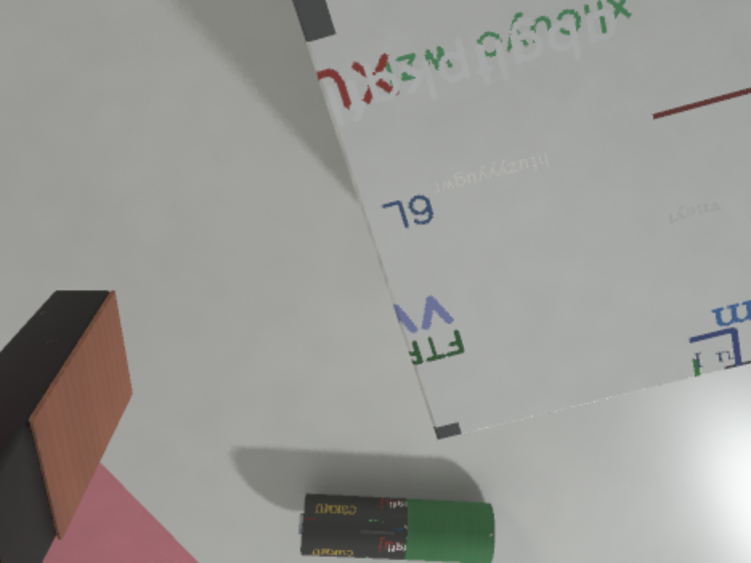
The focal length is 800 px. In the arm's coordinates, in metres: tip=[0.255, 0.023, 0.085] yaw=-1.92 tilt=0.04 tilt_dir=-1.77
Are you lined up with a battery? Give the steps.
Battery: at (397, 528)
Where the gripper would land: (425, 209)
Gap right in the image ≈ -0.005 m
Gap up in the image ≈ -0.157 m
Image right, in the arm's axes = (cos(yaw), sin(yaw)) = (cos(-1.92), sin(-1.92)) = (-0.342, -0.940)
Image up, in the arm's axes = (-sin(yaw), cos(yaw)) = (0.940, -0.342)
Move = gap right × image right + gap up × image up = -0.005 × (-0.342, -0.940) + (-0.157) × (0.940, -0.342) = (-0.146, 0.058) m
New position = tip + move = (0.255, 0.023) + (-0.146, 0.058) = (0.109, 0.081) m
Distance to move = √((-0.146)² + 0.058²) = 0.157 m
Lined up (within 0.02 m)? 0.157 ≥ 0.02, so no
